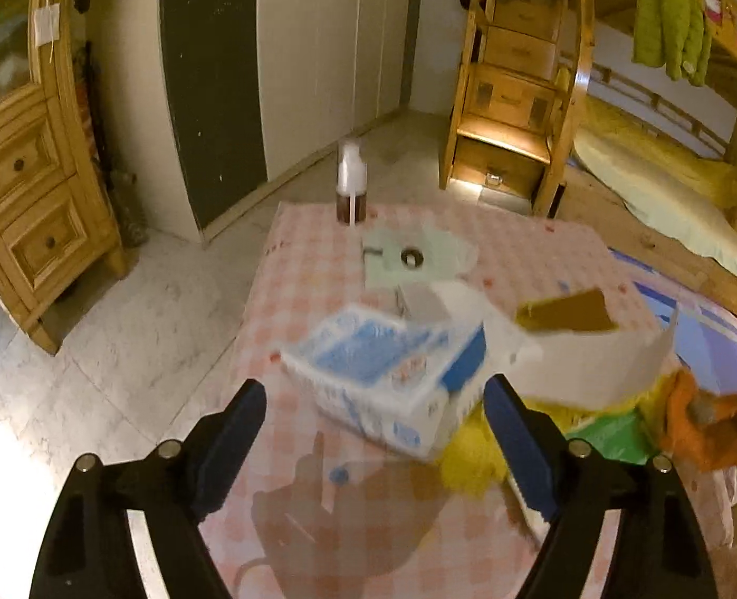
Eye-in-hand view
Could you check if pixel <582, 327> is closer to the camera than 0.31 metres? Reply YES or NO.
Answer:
YES
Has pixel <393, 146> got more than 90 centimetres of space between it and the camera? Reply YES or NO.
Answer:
YES
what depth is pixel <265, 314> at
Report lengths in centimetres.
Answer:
27.0 centimetres.
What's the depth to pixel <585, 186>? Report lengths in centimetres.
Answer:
About 103.2 centimetres.
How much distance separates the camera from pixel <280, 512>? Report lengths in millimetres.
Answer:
About 158 millimetres.
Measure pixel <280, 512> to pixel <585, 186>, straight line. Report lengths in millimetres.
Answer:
They're about 1394 millimetres apart.
